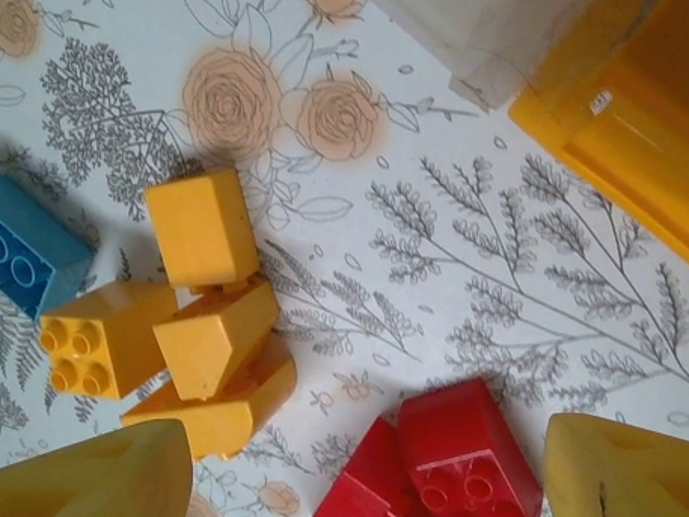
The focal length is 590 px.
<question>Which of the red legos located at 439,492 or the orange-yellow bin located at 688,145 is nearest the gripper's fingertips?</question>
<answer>The orange-yellow bin</answer>
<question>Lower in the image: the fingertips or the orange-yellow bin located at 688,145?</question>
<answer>The fingertips</answer>
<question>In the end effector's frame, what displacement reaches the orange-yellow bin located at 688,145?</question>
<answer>Right: 6.4 cm, up: 3.6 cm and forward: 4.2 cm</answer>
